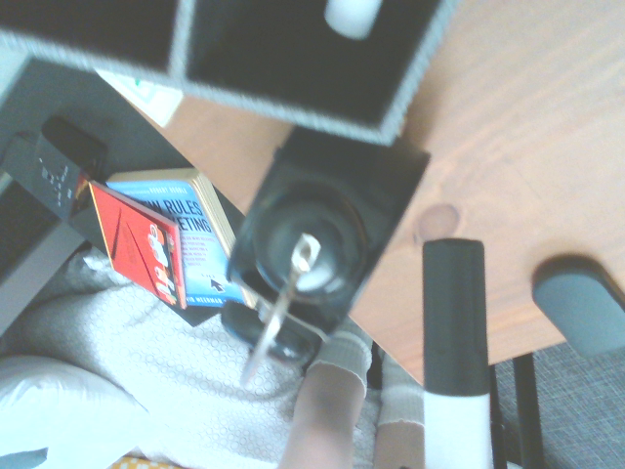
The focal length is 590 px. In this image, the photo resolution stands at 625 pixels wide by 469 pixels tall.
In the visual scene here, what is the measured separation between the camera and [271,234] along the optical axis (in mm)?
214

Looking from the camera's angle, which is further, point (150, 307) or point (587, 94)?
point (150, 307)

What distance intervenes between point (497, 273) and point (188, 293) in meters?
0.621

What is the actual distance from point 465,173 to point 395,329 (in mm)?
129

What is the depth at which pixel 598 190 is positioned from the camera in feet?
0.934

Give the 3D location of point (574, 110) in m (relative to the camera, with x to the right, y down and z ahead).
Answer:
(0.115, -0.052, 0.263)

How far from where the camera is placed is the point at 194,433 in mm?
1093

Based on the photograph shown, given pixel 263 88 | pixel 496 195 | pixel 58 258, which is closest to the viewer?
pixel 263 88

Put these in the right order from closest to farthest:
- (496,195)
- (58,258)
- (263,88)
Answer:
(263,88), (496,195), (58,258)

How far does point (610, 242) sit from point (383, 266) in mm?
119

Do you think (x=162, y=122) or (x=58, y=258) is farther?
(x=58, y=258)

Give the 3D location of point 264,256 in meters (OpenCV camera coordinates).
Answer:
(-0.018, 0.010, 0.218)

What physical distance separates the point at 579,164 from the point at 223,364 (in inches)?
33.25

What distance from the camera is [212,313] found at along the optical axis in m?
0.915

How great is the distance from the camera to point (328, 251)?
21.1 cm

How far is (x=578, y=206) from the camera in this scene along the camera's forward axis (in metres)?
0.293

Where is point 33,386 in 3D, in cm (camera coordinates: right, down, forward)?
(-43.2, 24.3, 92.4)

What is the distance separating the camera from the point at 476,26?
250mm

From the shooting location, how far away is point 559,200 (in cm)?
29.3

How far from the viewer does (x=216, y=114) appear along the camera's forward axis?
31.2 cm

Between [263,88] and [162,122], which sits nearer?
[263,88]

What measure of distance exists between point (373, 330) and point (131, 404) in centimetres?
83.9

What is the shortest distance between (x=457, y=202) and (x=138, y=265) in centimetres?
64.5
